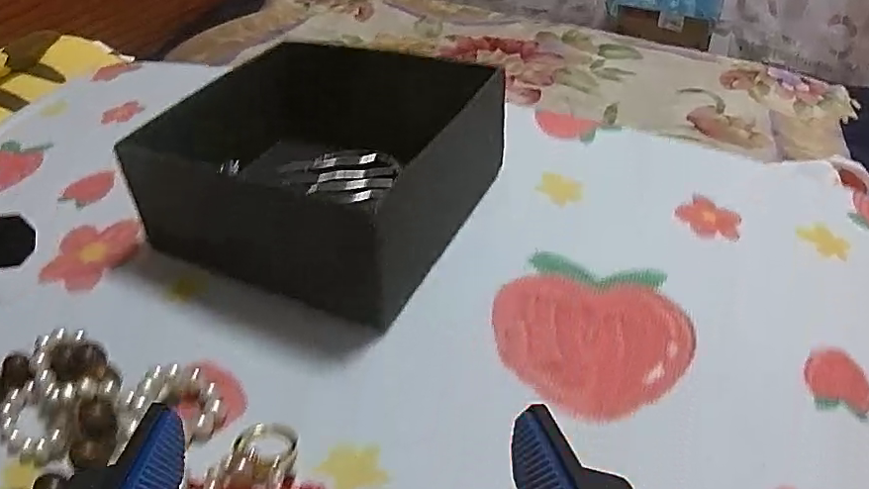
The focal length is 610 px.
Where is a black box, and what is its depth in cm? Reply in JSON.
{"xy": [310, 98], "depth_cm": 32.6}
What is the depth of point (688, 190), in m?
0.275
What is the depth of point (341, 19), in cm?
130.0
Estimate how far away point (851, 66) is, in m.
1.396
